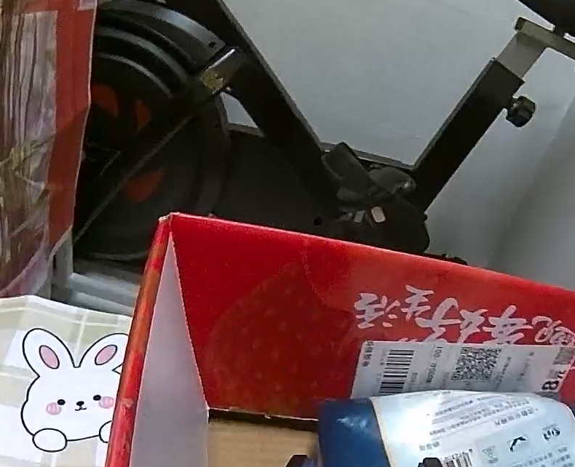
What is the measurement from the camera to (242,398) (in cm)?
28.1

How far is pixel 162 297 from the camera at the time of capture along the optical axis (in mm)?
201

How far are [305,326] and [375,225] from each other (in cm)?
51.9

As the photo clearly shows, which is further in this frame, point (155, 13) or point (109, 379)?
point (155, 13)

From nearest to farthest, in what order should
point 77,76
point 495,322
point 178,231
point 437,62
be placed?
point 178,231
point 495,322
point 77,76
point 437,62

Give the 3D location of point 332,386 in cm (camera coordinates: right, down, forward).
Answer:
(2.3, 8.0, 27.8)

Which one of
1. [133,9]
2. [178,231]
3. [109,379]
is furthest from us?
[133,9]

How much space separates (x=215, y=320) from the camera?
0.253 m

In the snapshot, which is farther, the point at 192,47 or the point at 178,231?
the point at 192,47

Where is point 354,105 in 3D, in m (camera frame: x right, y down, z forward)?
(0.138, -0.281, 1.156)

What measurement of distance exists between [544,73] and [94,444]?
1.132 metres

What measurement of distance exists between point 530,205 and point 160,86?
83.6 cm

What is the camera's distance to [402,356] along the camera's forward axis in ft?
0.886

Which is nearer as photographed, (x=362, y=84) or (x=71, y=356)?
(x=71, y=356)

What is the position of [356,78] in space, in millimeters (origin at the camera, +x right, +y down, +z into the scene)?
(137, -333, 1126)

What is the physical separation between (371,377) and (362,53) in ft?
3.113

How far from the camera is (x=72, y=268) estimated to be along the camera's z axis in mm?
1040

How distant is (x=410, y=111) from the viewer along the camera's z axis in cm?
114.8

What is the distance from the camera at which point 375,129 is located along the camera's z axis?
3.856 feet

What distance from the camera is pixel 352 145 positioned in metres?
1.196

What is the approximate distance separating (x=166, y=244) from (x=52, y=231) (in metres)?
0.693

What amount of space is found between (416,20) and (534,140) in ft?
1.250

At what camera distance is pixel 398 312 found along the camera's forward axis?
256mm
